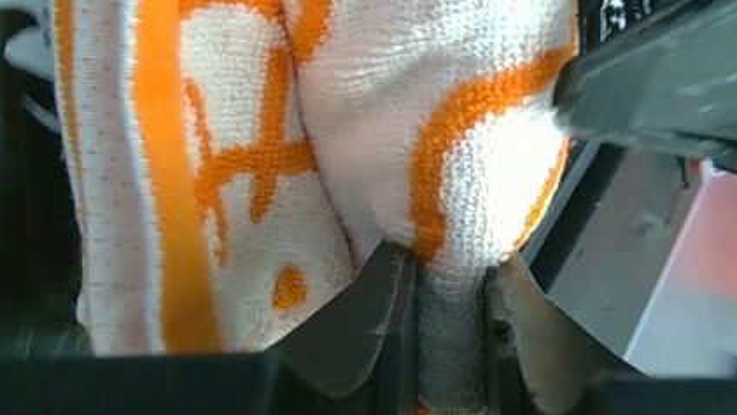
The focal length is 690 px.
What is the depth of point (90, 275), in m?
0.109
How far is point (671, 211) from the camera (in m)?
0.408
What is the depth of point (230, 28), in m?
0.113
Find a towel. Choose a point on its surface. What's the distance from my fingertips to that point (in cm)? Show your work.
Where the fingertips would meet: pixel (454, 249), depth ≈ 14.9 cm
Towel: pixel (314, 30), depth ≈ 11.2 cm
Ahead = object depth − fingertip depth = 11.2 − 14.9 = -3.7 cm
Right of the fingertips ≈ -2.3 cm
Down from the fingertips ≈ -4.1 cm
Straight-line distance = √(ahead² + right² + down²) = √((-3.7)² + (-2.3)² + (-4.1)²) = 6.0 cm
